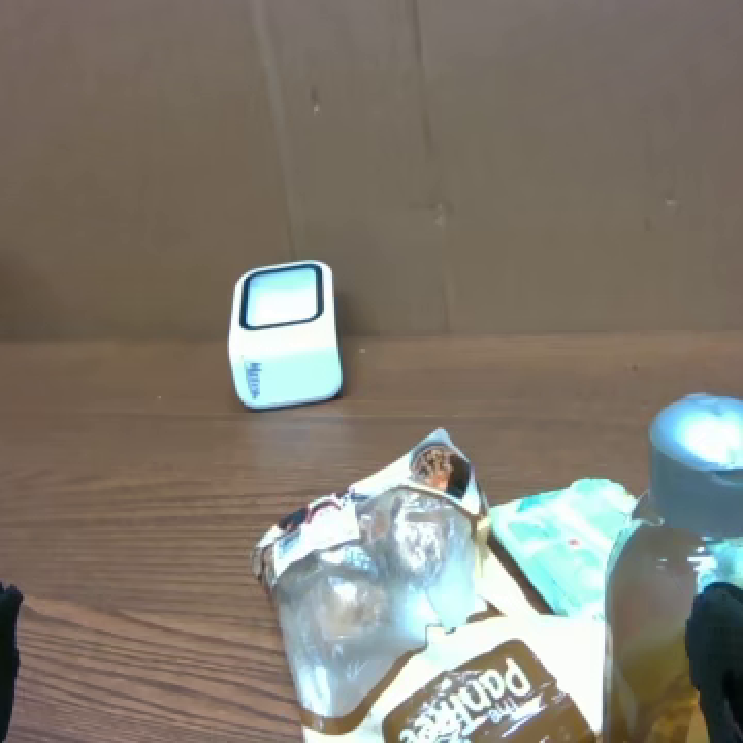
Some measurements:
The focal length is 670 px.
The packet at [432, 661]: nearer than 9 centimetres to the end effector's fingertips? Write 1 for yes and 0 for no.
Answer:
0
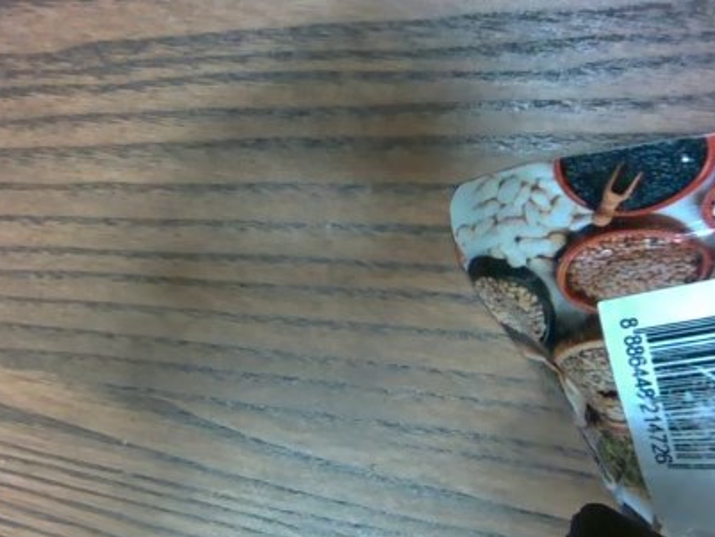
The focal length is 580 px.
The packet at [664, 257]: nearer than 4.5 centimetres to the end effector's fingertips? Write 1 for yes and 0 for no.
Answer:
0
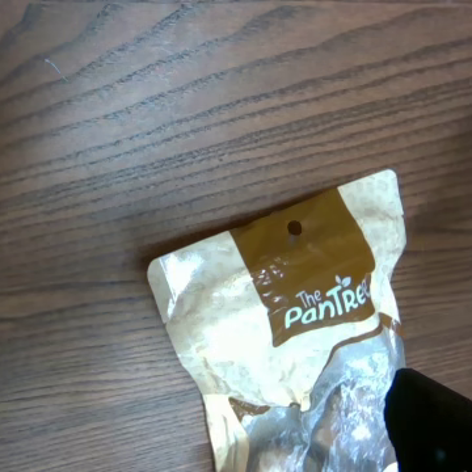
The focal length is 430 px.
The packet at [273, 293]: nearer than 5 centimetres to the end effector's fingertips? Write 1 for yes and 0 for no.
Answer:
0
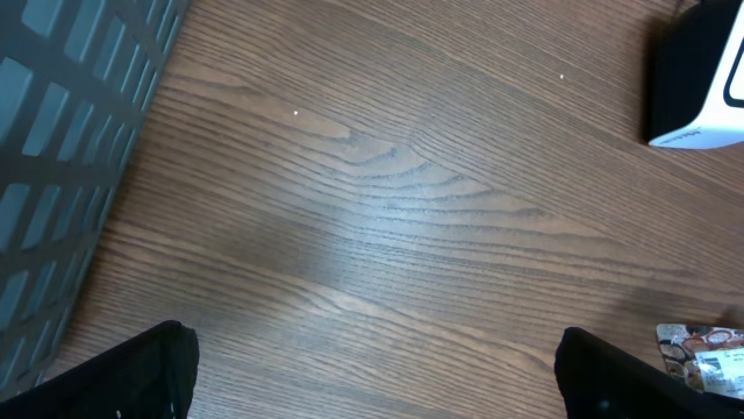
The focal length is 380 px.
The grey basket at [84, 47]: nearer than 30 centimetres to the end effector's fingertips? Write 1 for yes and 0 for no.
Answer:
1
